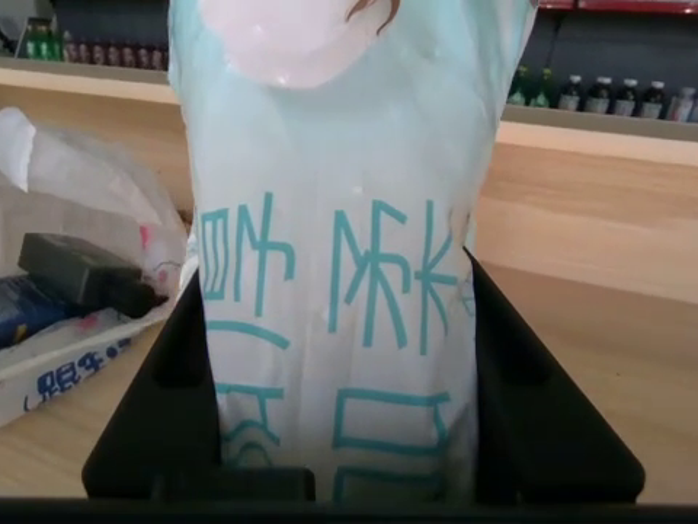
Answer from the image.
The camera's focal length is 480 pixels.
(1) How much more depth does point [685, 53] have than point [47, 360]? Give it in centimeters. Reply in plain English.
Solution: 137.7 centimeters more distance.
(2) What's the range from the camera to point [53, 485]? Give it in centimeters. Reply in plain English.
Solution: Roughly 24.9 centimeters.
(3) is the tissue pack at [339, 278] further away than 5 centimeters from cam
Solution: Yep.
